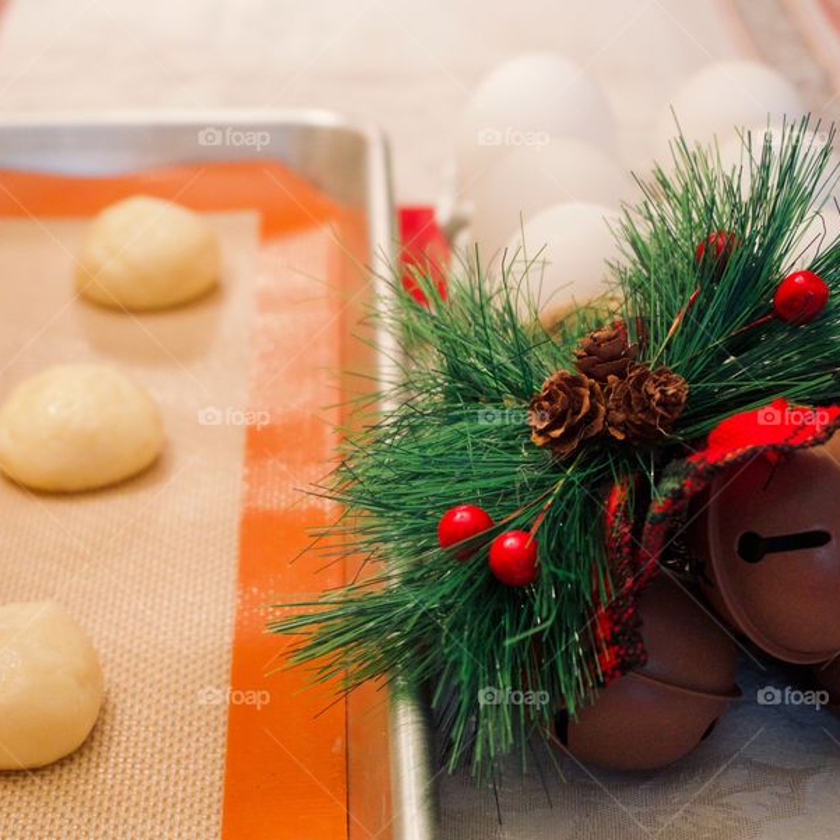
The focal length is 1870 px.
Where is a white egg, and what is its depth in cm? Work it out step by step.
Position in the image: (530, 112)
Edge pixels: (456, 136), (600, 90)
Size in the image = sqrt((600 - 456)**2 + (136 - 90)**2) = 151 px
Physical size ~ 4.6 cm
Distance from the camera = focal length * physical size / size in the image = 1870 * 4.6 / 151 = 57.0 cm
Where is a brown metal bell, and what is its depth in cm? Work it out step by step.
Position in the image: (659, 689)
Edge pixels: (603, 766), (709, 615)
Size in the image = sqrt((709 - 603)**2 + (766 - 615)**2) = 184 px
Physical size ~ 3.8 cm
Distance from the camera = focal length * physical size / size in the image = 1870 * 3.8 / 184 = 38.6 cm
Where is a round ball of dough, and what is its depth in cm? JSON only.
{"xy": [2, 688], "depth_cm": 42.9}
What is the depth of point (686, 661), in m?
0.380
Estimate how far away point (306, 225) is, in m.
0.618
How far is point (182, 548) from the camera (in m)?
0.484
